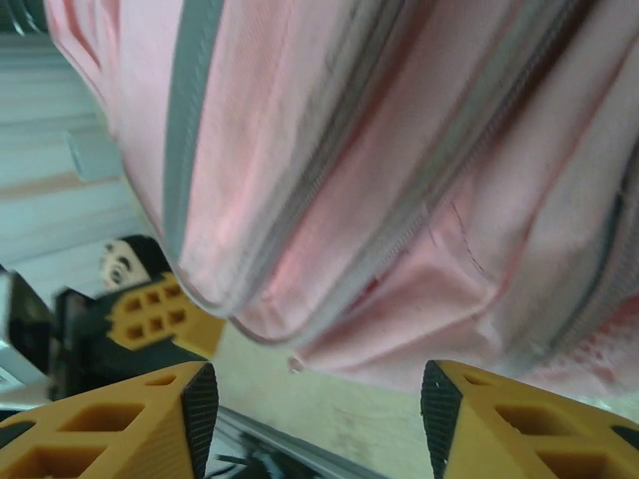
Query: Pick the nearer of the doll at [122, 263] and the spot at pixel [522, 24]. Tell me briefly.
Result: The closer one is the spot at pixel [522, 24].
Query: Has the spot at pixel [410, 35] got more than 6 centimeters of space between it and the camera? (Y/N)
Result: Y
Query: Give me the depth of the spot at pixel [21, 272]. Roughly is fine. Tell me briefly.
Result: It's roughly 65 centimeters from the lens.
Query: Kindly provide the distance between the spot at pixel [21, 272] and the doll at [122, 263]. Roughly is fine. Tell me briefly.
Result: Close to 24 centimeters.
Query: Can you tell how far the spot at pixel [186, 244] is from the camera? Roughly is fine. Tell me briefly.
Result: Approximately 18 centimeters.
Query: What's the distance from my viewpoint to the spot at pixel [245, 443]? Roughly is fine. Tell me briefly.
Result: 57 centimeters from the camera.
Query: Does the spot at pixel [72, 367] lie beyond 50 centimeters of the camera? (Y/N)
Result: N
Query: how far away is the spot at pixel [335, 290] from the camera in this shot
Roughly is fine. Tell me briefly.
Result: Close to 14 centimeters.
